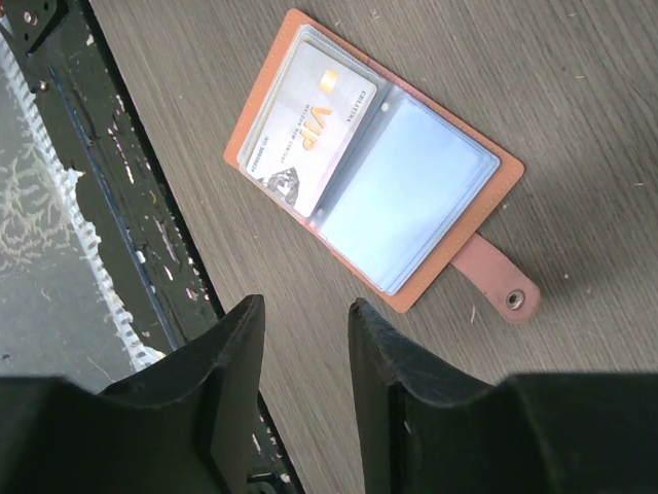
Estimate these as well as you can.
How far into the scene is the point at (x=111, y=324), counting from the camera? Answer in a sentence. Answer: The point at (x=111, y=324) sits 407 mm from the camera.
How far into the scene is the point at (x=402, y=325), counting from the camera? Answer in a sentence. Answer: The point at (x=402, y=325) sits 267 mm from the camera.
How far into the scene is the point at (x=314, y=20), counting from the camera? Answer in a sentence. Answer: The point at (x=314, y=20) sits 256 mm from the camera.
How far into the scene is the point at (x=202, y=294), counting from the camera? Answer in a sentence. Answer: The point at (x=202, y=294) sits 346 mm from the camera.
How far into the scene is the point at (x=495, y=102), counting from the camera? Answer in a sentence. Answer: The point at (x=495, y=102) sits 220 mm from the camera.
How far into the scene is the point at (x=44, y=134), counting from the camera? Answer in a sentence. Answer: The point at (x=44, y=134) sits 398 mm from the camera.
